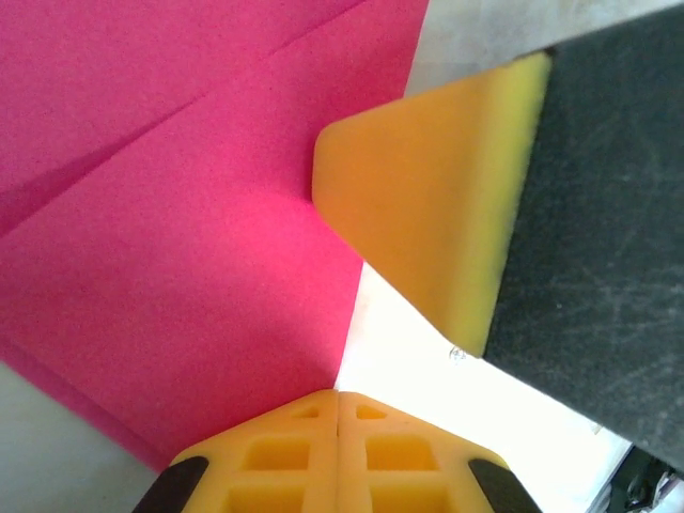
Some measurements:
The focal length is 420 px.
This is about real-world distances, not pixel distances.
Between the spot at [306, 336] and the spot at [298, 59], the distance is 4.9 centimeters.
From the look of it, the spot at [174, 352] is 6.6 centimeters from the camera.
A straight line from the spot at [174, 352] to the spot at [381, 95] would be 5.8 centimeters long.
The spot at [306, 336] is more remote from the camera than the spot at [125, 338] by 2.1 centimeters.
